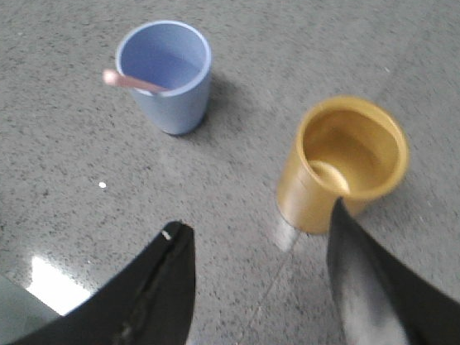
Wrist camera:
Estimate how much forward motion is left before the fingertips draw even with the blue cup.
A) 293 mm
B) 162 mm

A

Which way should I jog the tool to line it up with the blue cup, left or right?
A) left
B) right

A

